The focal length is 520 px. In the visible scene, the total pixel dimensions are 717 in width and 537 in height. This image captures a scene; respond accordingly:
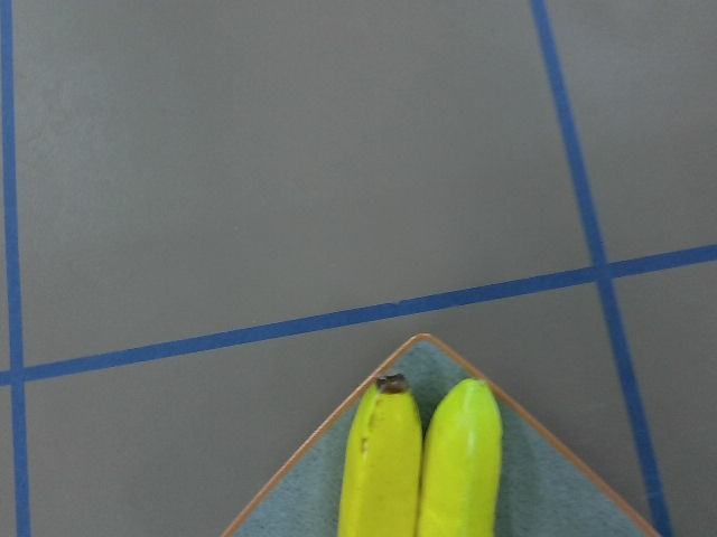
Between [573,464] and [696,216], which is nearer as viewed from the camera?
[573,464]

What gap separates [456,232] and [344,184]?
8.8 centimetres

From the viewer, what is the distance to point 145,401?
1.200 ft

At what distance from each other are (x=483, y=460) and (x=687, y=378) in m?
0.163

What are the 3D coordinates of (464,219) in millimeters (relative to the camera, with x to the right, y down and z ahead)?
(74, -36, 365)

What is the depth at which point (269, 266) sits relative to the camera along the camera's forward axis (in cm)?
37.3

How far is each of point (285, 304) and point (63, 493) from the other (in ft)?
0.665

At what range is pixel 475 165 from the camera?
371 mm

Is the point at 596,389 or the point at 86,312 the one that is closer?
the point at 596,389

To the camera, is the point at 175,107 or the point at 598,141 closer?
the point at 598,141

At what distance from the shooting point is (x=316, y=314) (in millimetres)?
364

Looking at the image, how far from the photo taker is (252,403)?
358 mm

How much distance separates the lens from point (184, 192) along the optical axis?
38.9 cm

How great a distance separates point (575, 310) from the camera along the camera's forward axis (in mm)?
348

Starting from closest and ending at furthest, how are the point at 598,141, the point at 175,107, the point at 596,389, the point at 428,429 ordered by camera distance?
1. the point at 428,429
2. the point at 596,389
3. the point at 598,141
4. the point at 175,107

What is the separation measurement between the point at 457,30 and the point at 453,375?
25.4cm

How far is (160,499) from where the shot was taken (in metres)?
0.353

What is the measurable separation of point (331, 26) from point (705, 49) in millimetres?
271

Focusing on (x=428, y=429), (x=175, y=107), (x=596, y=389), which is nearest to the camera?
(x=428, y=429)

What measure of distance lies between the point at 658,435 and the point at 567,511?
9.4 centimetres

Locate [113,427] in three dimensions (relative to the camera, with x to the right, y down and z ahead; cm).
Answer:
(-17.2, 11.1, 36.5)

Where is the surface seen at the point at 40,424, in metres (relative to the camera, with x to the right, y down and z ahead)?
(-0.227, 0.110, 0.370)

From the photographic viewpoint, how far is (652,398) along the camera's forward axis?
0.334 m
